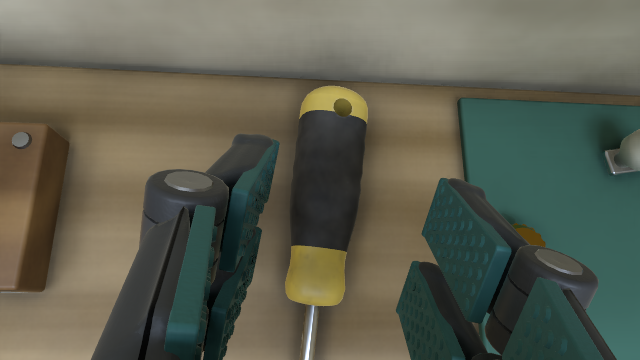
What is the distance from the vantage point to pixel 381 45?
0.213 m

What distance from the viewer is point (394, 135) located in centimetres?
23.4

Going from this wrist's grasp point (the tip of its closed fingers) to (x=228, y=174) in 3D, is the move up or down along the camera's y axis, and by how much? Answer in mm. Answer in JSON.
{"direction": "up", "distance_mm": 23}

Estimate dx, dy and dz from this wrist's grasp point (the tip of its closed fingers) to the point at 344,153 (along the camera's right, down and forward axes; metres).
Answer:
(0.004, -0.034, 0.070)

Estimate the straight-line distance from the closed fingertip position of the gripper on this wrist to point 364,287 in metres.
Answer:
0.090

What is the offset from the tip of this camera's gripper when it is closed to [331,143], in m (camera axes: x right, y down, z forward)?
(-0.002, -0.038, 0.069)

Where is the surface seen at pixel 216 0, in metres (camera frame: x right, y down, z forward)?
(-0.043, -0.075, 0.182)

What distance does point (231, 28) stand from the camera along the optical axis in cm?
20.0

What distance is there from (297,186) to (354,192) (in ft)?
0.084

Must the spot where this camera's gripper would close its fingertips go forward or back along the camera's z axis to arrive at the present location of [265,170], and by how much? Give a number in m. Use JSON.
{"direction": "back", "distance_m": 0.018}

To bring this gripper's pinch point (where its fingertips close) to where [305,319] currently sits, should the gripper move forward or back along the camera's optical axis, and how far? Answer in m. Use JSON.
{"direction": "forward", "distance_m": 0.064}

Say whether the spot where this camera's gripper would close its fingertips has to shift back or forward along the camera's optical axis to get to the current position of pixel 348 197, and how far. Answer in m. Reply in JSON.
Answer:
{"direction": "forward", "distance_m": 0.067}

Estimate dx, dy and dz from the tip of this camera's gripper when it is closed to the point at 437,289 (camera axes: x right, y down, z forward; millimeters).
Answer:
(28, 10, 2)

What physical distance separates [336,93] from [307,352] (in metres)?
0.115

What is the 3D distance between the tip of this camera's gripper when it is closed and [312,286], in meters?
0.062

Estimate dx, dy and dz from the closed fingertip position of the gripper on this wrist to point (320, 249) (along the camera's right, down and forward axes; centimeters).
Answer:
(-0.6, 0.8, 6.2)

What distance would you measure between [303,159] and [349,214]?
32mm

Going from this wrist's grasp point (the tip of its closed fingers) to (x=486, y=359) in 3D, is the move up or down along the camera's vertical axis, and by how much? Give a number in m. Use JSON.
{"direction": "down", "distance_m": 0.021}

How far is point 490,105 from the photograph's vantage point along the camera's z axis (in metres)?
0.238

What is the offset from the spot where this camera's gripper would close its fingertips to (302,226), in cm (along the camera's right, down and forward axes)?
(-1.4, -0.2, 6.3)
